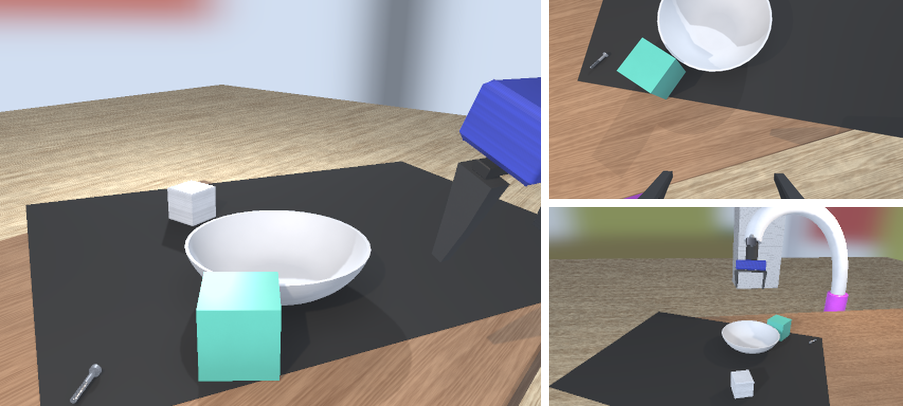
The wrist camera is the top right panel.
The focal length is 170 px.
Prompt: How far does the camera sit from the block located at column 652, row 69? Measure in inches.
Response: 8.4 in.

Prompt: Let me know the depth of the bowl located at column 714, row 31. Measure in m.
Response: 0.276 m.

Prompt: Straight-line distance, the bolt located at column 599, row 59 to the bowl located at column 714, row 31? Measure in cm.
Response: 19.1 cm.

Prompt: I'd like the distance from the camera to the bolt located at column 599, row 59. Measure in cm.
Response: 26.8 cm.

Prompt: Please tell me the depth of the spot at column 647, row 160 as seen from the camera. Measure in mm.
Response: 250 mm.

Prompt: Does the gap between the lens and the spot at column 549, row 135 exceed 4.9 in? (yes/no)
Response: Yes.

